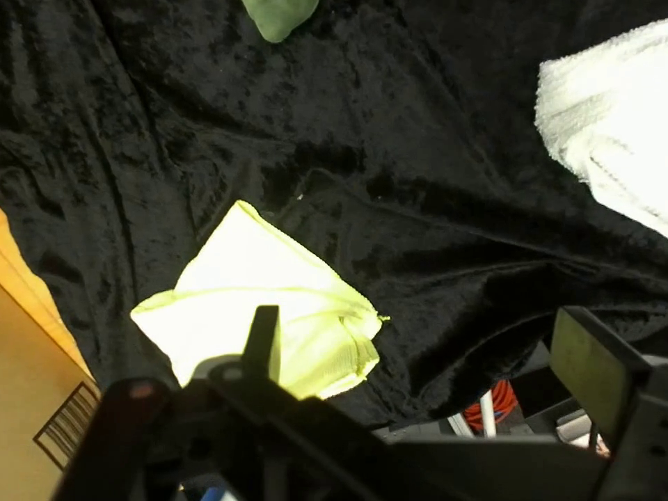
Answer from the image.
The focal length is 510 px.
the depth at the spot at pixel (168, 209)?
That's 15.5 inches.

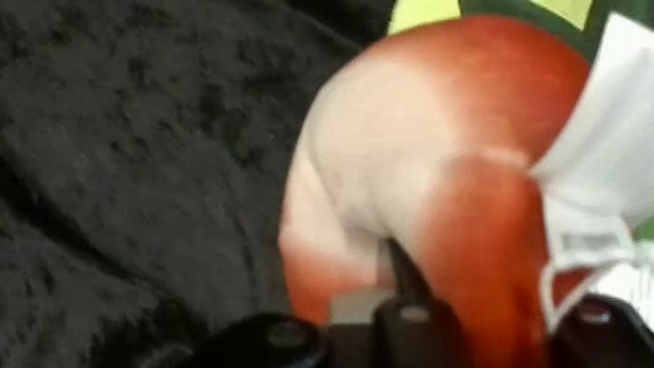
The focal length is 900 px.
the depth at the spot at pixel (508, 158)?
That's 5.8 inches.

